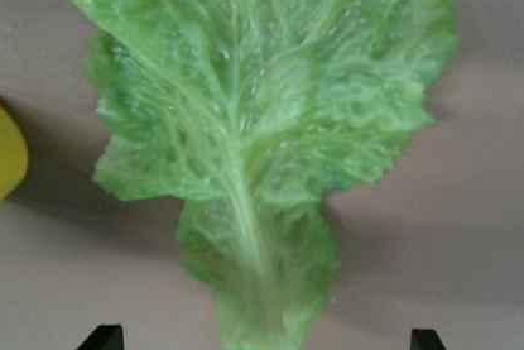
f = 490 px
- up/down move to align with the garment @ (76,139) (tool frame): not in frame
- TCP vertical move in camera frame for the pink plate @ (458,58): not in this picture
- green lettuce leaf position in the image: (251,123)
